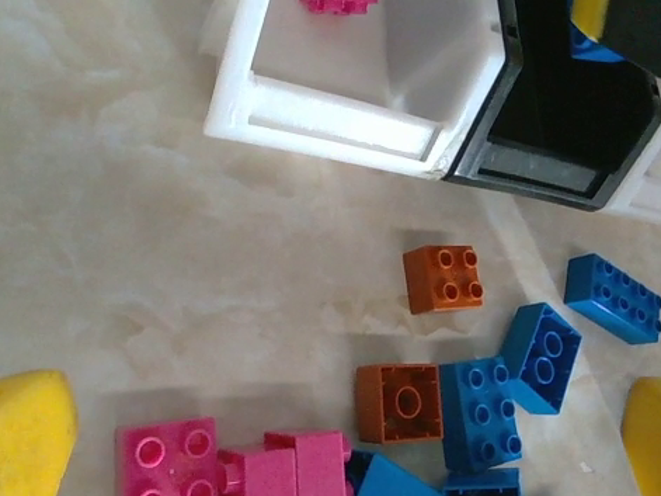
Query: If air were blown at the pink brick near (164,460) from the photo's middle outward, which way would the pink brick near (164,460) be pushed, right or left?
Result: Left.
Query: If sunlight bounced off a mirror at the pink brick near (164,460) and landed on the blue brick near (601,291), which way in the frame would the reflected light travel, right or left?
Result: Right.
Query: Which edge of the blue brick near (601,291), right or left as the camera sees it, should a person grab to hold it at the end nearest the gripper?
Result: Left.
